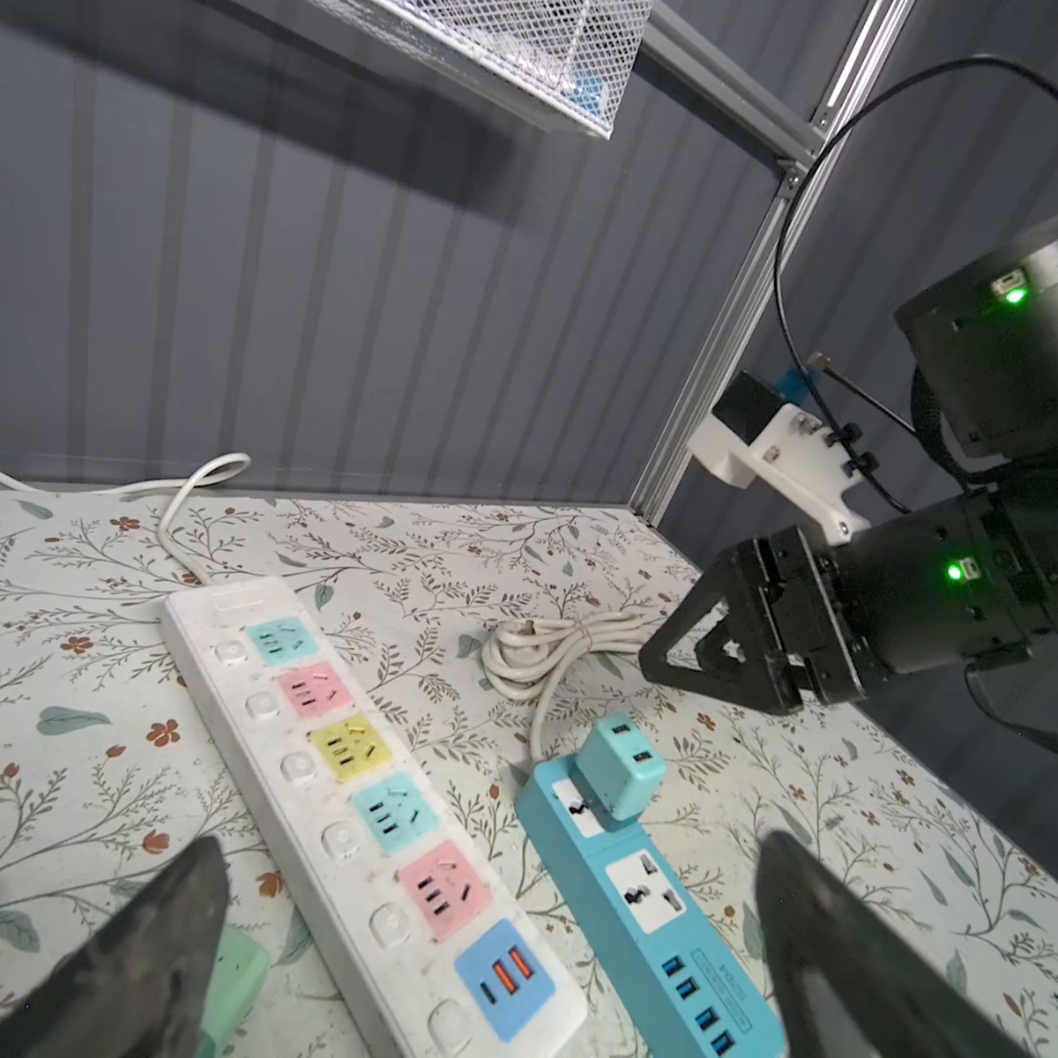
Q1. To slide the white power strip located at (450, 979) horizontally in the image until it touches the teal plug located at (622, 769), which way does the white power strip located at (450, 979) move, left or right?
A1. Right

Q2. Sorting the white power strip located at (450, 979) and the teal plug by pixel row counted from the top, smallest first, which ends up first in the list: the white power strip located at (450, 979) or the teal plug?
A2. The teal plug

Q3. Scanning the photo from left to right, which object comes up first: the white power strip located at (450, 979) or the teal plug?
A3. The white power strip

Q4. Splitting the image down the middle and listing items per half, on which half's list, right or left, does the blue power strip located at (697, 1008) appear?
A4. Right

